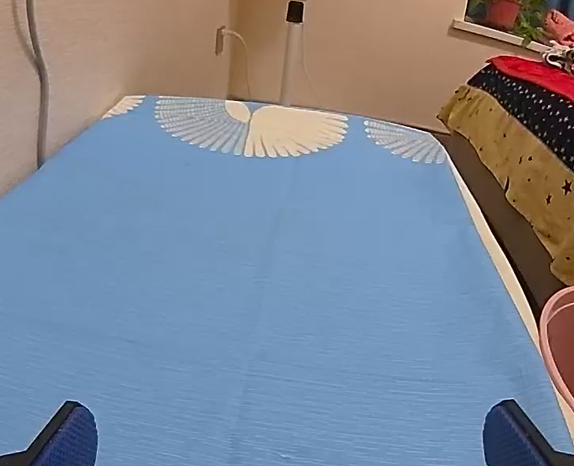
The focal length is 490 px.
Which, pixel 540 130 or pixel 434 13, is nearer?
pixel 540 130

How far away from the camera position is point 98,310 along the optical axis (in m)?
0.301

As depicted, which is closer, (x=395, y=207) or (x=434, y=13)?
(x=395, y=207)

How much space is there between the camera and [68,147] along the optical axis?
50.8 centimetres

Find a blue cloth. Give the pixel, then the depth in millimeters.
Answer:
(214, 306), 320 millimeters

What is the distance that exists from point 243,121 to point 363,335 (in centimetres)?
41.7

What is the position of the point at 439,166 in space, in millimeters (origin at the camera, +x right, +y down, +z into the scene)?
(183, -82, 564)

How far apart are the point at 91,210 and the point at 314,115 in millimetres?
372

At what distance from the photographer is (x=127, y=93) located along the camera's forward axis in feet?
2.366

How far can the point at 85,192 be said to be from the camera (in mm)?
430

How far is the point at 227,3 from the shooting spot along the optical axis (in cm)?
136.1

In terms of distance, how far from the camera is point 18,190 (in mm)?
413

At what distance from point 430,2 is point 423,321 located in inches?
59.73

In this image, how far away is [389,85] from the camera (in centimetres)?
166.4

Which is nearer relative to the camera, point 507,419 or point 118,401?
point 507,419

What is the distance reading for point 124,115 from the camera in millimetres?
629

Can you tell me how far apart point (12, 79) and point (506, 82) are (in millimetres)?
999

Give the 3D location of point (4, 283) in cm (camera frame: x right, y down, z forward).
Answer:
(-20.1, 3.3, 30.3)
